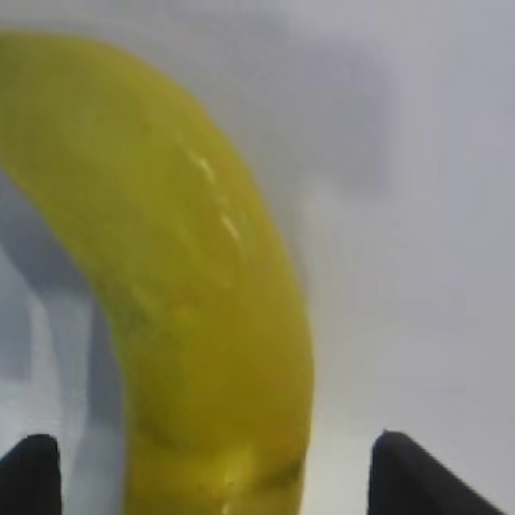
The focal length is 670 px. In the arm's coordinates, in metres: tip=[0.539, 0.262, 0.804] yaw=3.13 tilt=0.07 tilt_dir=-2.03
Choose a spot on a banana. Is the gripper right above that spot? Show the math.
Banana: at (176, 315)
Spot straight below the gripper: (214, 470)
Offset right in the image ~ -0.007 m
Offset up in the image ~ 0.030 m
Image right, in the arm's axes = (cos(yaw), sin(yaw)) = (cos(3.13), sin(3.13)) = (-1.000, 0.012)
Image up, in the arm's axes = (-sin(yaw), cos(yaw)) = (-0.012, -1.000)
Move = offset right * image right + offset up * image up = -0.007 * (-1.000, 0.012) + 0.030 * (-0.012, -1.000) = (0.007, -0.030) m
Goal = tip + move = (0.539, 0.262) + (0.007, -0.030) = (0.546, 0.232) m
Length of the move = sqrt(0.007**2 + (-0.030)**2) = 0.031 m
Lined up (within 0.02 m)? 0.031 >= 0.02, so no
